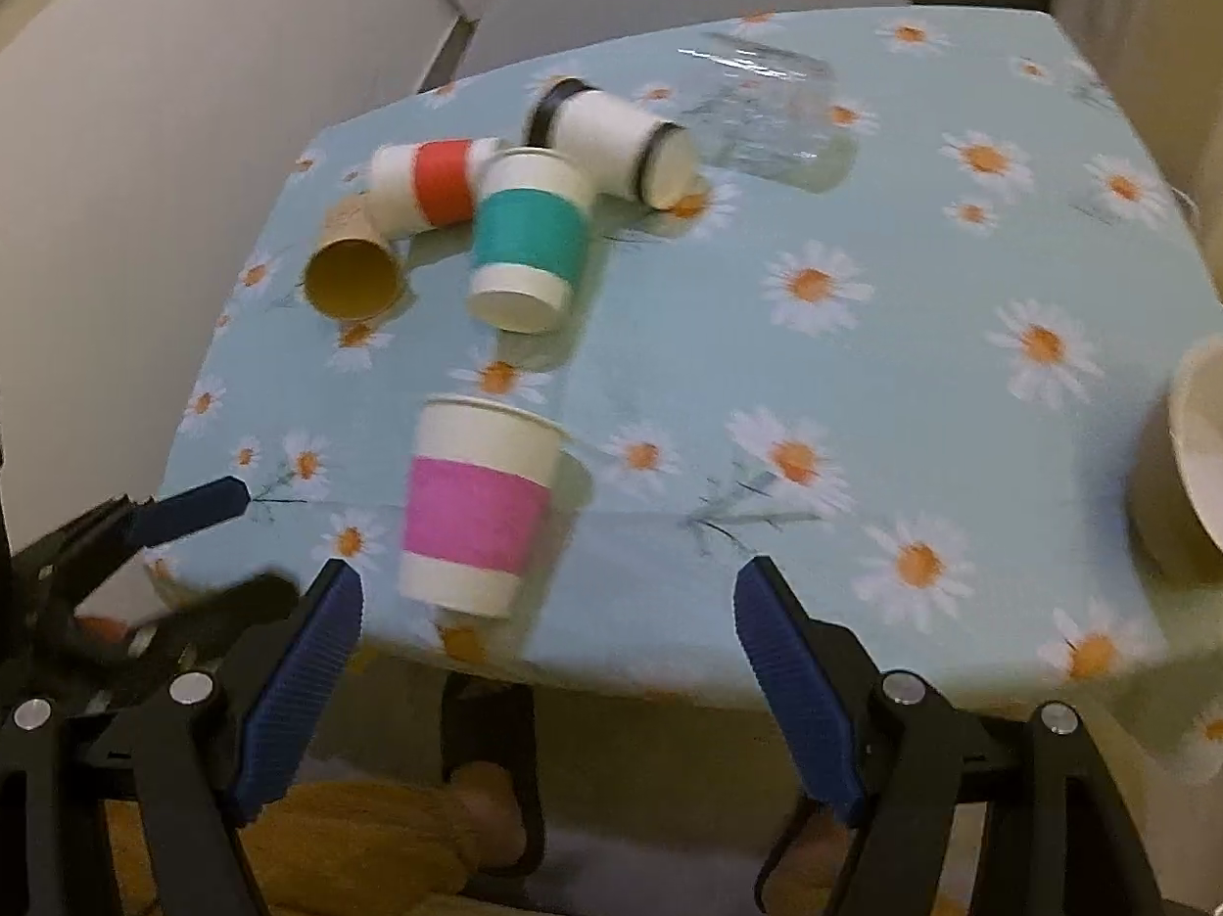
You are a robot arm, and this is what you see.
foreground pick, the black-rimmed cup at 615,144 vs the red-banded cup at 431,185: The black-rimmed cup.
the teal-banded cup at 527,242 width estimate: 66 mm.
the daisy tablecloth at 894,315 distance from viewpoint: 264 mm.
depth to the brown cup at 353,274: 407 mm.
